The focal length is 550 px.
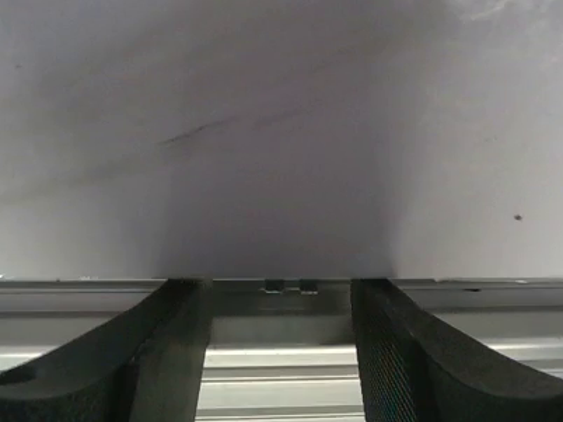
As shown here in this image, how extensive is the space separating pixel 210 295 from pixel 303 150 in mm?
58

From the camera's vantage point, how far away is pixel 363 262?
115mm

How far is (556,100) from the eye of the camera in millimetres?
85

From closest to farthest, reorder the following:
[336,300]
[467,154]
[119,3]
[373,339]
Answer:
[119,3], [467,154], [373,339], [336,300]

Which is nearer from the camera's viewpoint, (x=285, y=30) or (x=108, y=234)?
(x=285, y=30)

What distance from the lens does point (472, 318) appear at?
13.9cm

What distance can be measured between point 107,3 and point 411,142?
51 millimetres

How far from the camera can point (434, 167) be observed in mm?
95

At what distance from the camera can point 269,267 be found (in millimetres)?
115

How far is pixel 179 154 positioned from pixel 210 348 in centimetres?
6.3

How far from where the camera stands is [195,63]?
3.06 inches

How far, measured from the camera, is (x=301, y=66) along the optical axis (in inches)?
3.11

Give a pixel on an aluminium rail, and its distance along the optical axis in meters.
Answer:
(560, 324), 0.140 meters

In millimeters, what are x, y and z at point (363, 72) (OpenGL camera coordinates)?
(12, 20, -80)

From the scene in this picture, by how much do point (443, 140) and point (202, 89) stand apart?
0.040 meters

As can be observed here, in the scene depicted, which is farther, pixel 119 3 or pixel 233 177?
pixel 233 177

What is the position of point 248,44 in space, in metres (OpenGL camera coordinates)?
(-0.005, 0.023, -0.076)

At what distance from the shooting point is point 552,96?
0.085 meters
